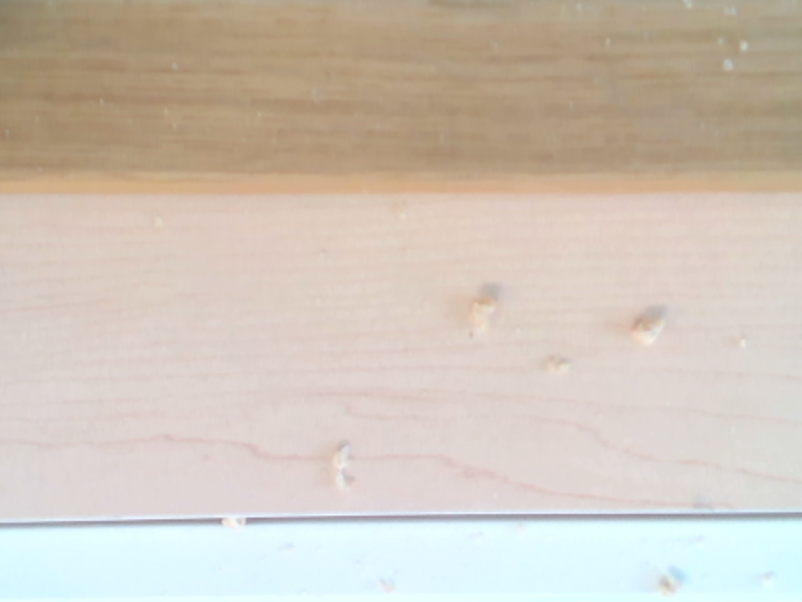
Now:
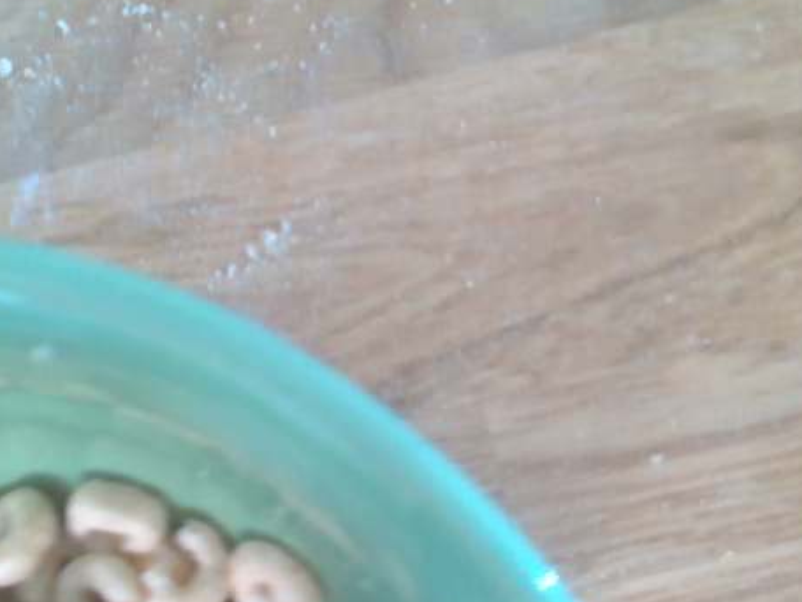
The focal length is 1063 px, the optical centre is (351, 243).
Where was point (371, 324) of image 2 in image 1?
out of view
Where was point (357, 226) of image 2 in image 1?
out of view
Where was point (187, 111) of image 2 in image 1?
out of view
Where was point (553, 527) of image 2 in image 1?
out of view
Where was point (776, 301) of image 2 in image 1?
out of view
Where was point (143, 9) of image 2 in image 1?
out of view
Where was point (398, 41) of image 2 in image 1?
out of view
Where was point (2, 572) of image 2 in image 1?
out of view
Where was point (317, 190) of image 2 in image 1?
out of view
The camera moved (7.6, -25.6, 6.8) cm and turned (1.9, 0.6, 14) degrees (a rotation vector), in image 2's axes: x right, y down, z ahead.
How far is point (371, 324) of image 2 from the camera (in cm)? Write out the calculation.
Same point in image 1: out of view, so can't triangulate
Depth by eye ~ 16.3 cm
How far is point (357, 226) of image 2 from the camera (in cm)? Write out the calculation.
Same point in image 1: out of view, so can't triangulate
Depth by eye ~ 16.4 cm
